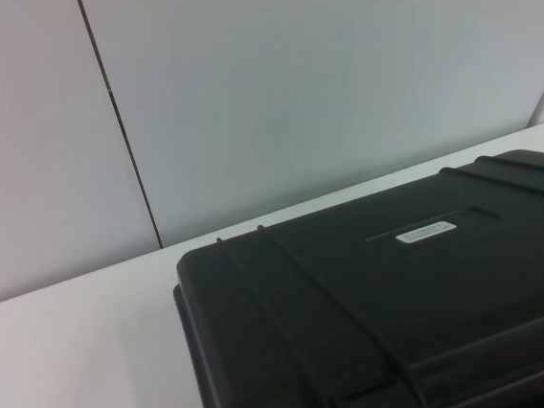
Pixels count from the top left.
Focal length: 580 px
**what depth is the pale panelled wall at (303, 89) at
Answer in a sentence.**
The camera is 43.5 centimetres from the pale panelled wall at (303, 89).

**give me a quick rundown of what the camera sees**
A black hard-shell case with raised ribs and a small label on its lid sits on a white surface. Behind it is a plain pale wall with a dark seam between panels on the left. No gripper fingers are clearly visible.

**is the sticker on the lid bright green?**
No, the sticker is white.

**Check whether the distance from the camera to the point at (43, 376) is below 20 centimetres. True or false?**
False.

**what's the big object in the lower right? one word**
Case

